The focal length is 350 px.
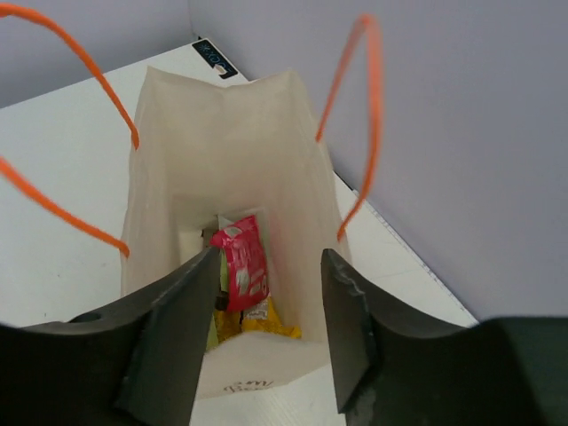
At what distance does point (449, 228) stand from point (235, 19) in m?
0.469

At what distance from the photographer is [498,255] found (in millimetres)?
403

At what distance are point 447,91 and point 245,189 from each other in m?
0.233

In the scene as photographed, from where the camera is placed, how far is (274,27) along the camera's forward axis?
510mm

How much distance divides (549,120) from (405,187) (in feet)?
0.643

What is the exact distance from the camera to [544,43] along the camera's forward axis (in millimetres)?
270

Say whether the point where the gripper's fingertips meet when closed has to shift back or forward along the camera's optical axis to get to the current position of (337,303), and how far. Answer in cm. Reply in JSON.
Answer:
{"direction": "back", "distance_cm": 4.7}

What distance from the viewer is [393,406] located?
0.061 m

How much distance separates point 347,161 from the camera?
1.794 ft

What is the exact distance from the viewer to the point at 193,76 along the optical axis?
618 millimetres

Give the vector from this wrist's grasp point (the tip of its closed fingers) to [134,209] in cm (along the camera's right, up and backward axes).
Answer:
(-7.8, 2.2, -4.5)

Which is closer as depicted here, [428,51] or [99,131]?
[428,51]

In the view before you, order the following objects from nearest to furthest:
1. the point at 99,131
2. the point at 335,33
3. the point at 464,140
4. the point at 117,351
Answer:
the point at 117,351 < the point at 464,140 < the point at 335,33 < the point at 99,131

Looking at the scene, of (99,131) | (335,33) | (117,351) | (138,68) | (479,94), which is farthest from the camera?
(138,68)

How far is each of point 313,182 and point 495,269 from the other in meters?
0.298

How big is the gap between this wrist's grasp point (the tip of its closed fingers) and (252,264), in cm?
27.6

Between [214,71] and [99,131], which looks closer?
[99,131]

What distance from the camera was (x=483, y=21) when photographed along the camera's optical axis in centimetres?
29.5

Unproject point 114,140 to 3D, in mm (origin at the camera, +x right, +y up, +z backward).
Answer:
(-263, 120, -532)

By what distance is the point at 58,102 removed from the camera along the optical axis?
0.553 m

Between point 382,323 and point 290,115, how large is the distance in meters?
0.218

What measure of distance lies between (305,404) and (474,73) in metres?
0.389

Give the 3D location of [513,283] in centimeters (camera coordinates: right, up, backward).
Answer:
(27.0, -7.7, -40.6)

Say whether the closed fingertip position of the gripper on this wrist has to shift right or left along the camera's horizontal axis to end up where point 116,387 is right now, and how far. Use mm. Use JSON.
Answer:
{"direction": "left", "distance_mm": 23}

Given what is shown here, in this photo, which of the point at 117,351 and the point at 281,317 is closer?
the point at 117,351

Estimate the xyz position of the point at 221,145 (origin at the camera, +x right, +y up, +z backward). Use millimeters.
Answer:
(-56, 64, -308)

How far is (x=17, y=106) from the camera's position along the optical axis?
1.765 ft
